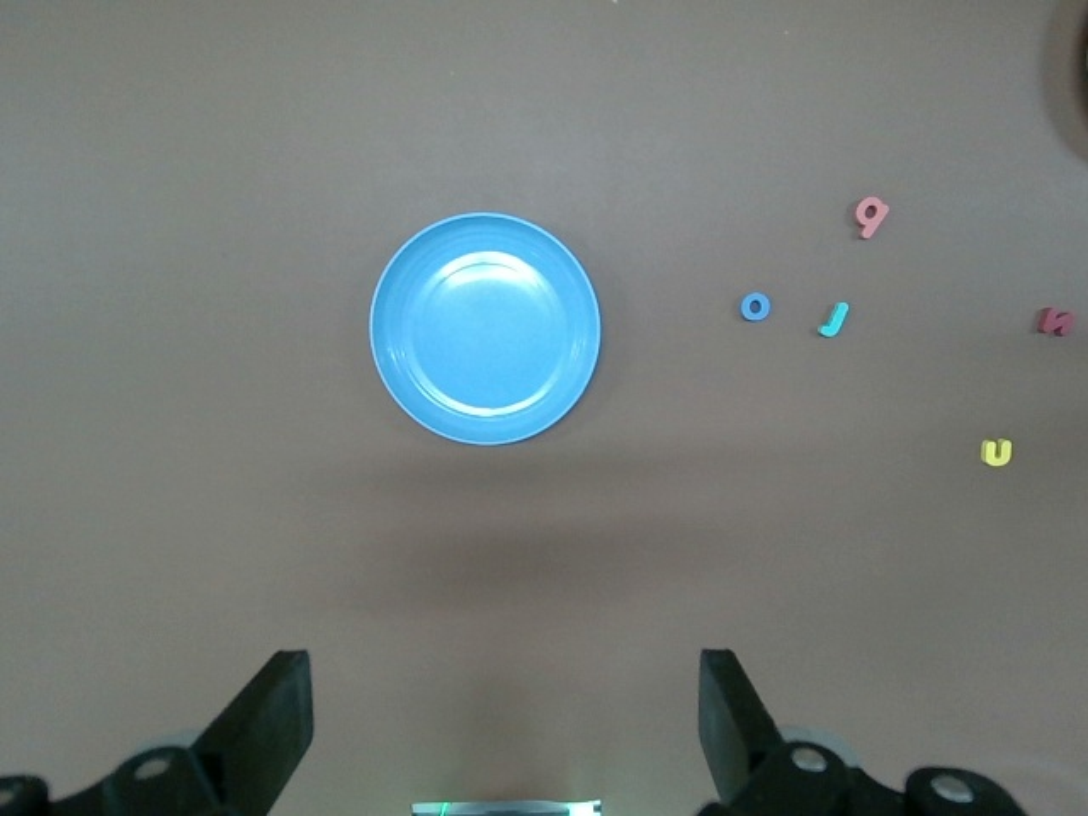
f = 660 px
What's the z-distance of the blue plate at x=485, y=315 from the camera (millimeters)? 577 mm
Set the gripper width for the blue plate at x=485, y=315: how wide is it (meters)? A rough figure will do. 0.20 m
